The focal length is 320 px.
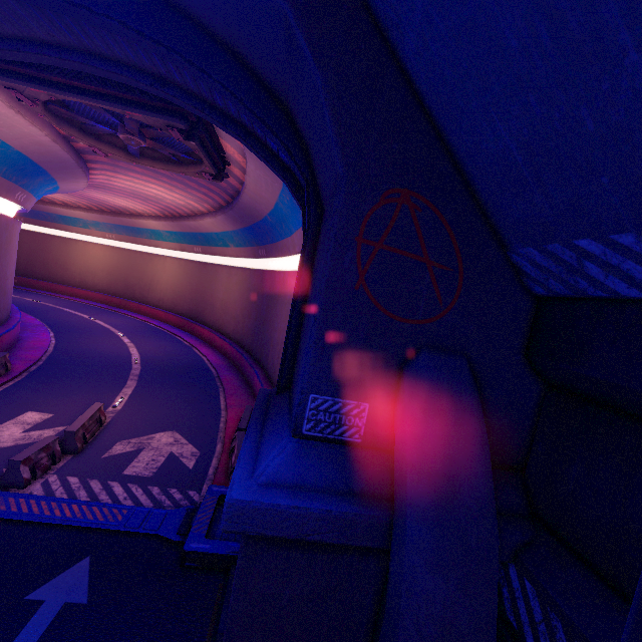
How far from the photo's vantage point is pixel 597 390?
389 cm

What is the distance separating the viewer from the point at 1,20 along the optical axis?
733cm

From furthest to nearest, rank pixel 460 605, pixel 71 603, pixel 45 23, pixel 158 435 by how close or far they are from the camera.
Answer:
pixel 158 435, pixel 45 23, pixel 71 603, pixel 460 605

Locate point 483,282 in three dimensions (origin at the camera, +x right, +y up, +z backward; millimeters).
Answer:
(2385, 569, -4727)

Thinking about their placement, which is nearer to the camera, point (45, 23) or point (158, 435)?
point (45, 23)

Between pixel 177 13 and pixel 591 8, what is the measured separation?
725cm

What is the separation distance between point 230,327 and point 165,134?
18.5 m

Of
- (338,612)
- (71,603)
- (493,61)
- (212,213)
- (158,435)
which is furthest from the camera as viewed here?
(212,213)

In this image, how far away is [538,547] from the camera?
4305 millimetres

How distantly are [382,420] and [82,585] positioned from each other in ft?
23.9

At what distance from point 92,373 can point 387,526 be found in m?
19.5

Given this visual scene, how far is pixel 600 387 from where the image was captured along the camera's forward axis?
381cm

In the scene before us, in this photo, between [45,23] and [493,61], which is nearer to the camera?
[493,61]

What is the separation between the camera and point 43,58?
811 centimetres

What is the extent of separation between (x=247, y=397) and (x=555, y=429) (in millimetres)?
16162

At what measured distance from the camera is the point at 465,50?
11.0ft

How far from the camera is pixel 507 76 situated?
3135mm

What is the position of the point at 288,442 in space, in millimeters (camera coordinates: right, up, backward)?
(-471, -1762, -4641)

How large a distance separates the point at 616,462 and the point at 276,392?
5.65 metres

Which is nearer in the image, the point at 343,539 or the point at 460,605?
the point at 460,605

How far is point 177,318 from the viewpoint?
35469 millimetres

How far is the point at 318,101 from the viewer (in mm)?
4590

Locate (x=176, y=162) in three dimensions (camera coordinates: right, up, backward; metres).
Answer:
(-6.41, 7.03, -14.20)
